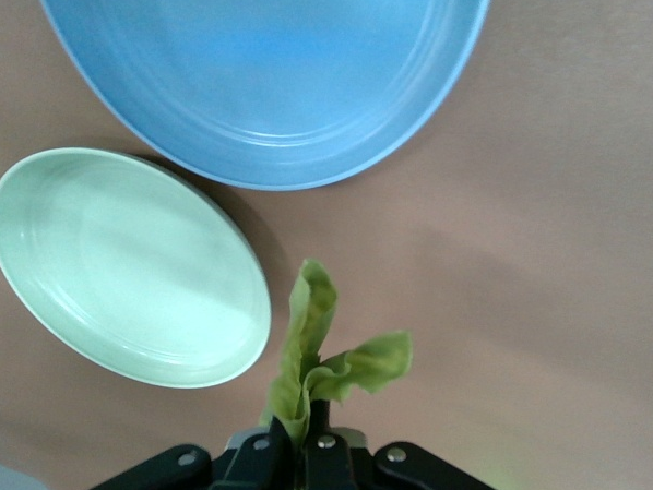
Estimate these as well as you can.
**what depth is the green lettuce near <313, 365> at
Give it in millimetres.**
about 140 mm

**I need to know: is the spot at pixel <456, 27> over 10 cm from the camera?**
yep

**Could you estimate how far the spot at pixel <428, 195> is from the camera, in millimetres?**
about 233 mm

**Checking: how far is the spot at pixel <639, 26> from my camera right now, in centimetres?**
about 17.5 cm

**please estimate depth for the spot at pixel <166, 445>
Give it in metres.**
about 0.434 m

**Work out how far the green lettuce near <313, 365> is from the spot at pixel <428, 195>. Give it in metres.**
about 0.129 m

